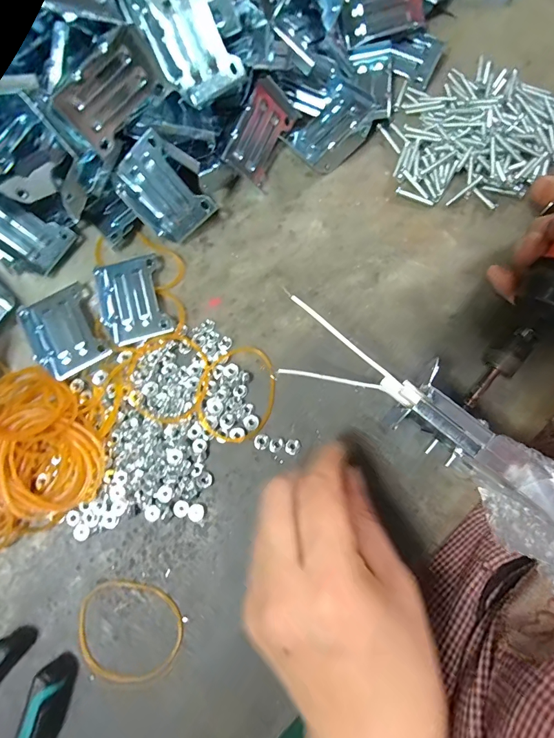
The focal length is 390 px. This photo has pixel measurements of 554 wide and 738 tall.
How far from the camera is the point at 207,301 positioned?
0.857ft

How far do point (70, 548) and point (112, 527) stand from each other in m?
0.028

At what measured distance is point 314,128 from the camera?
0.280 m

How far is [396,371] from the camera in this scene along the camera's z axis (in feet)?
0.805

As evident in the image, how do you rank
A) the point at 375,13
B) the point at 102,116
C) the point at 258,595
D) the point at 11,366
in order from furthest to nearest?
the point at 375,13, the point at 11,366, the point at 102,116, the point at 258,595

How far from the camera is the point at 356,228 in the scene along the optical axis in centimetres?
27.1

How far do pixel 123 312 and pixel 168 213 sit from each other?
71mm

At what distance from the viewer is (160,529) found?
229 millimetres

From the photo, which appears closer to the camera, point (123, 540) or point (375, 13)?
point (123, 540)

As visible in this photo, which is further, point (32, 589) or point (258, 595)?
point (32, 589)

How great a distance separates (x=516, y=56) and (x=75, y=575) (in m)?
0.472

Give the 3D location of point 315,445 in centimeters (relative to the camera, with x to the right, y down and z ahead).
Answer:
(2.3, 4.6, 23.7)

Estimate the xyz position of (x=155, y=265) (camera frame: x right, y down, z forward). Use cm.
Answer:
(-8.2, -7.0, 26.6)

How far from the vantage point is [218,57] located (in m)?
0.220

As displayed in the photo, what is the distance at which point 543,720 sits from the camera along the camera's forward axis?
0.168 meters

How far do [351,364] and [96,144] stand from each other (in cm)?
19.6

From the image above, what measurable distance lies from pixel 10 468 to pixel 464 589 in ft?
1.069

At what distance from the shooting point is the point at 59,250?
0.856 feet

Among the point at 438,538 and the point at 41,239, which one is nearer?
the point at 438,538

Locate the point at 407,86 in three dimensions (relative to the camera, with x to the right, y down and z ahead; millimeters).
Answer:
(96, -208, 289)

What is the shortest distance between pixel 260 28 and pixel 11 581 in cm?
35.3

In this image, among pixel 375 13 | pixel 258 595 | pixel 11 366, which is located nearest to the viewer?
pixel 258 595

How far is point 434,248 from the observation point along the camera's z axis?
26.5 cm
